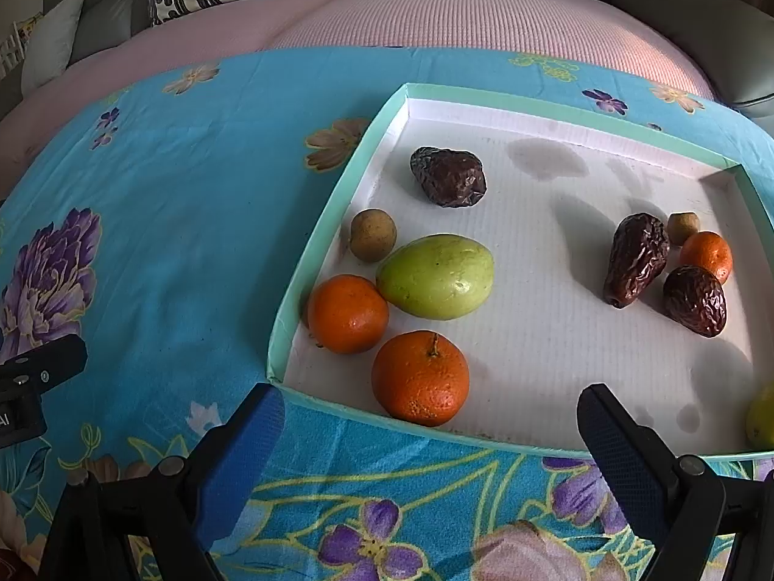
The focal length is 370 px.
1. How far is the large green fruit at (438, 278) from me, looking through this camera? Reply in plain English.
Approximately 16 centimetres.
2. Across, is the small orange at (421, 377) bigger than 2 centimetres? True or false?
true
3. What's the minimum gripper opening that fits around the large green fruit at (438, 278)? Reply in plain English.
It's about 5 centimetres across.
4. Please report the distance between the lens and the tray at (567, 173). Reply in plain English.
About 24 centimetres from the camera.
